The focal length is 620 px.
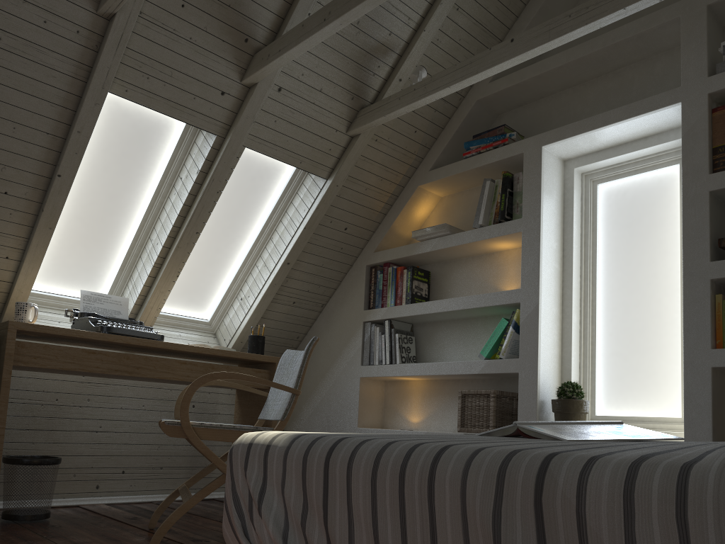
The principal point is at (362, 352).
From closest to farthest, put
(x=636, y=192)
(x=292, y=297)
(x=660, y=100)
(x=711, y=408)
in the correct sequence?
(x=711, y=408)
(x=660, y=100)
(x=636, y=192)
(x=292, y=297)

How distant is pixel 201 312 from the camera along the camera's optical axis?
3.76m

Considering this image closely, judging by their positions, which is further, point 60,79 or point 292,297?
point 292,297

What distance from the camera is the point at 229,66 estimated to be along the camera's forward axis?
2560 mm

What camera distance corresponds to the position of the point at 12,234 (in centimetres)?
264

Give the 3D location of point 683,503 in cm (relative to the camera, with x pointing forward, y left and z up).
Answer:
(51, -26, -12)

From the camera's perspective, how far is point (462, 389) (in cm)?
326

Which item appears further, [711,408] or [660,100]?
[660,100]

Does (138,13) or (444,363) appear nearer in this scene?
(138,13)

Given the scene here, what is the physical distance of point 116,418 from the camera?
326 centimetres

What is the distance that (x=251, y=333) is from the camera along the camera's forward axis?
3379 millimetres

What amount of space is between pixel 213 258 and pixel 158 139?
775 mm

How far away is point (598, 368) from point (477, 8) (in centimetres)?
177

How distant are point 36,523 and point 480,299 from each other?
218 centimetres

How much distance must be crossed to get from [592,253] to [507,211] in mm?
445

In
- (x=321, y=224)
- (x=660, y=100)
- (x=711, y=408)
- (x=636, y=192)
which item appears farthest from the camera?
(x=321, y=224)

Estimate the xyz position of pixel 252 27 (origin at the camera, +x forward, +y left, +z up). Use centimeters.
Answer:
(250, 44, 130)

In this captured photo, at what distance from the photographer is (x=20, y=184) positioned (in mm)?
2511

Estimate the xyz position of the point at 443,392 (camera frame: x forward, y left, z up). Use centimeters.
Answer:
(335, -44, -21)

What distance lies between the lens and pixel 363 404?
3.55m

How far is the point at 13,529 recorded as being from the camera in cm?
240

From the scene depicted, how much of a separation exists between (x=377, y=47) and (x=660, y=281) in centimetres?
164

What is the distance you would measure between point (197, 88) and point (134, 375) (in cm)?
127
